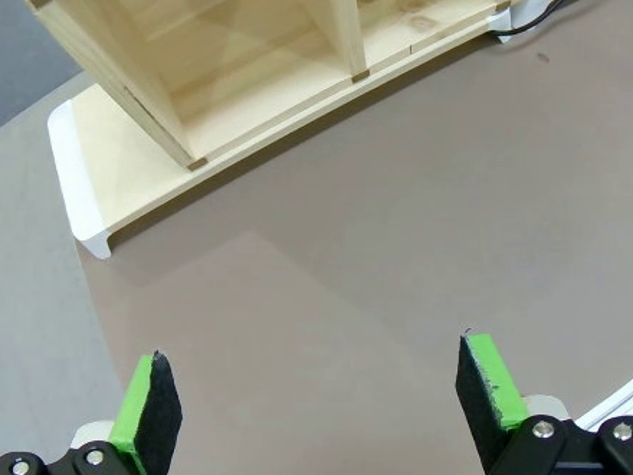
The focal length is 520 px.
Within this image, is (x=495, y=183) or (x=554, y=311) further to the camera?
(x=495, y=183)

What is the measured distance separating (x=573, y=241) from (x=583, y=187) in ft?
0.20

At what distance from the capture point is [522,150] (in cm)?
52.6

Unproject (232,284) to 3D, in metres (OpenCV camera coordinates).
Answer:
(-0.088, 0.049, 0.541)

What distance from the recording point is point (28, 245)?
1541 millimetres

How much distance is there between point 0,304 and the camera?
1502 millimetres

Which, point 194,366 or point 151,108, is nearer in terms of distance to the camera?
point 151,108

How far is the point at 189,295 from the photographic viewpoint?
0.55 metres

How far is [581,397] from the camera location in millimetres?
451

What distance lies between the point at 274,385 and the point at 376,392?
3.98 inches

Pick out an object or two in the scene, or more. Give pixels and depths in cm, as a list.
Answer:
- table [458,225]: 51.8 cm

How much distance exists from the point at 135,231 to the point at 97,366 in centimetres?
99.7

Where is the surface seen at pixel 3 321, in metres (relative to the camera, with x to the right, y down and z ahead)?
(-1.022, 0.288, 1.485)

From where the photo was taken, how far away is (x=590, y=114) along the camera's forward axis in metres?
0.52

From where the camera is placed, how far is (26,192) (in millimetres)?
1597

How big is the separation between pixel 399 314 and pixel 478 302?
7.9 cm

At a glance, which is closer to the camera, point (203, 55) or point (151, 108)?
point (151, 108)

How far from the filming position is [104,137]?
1.836 feet
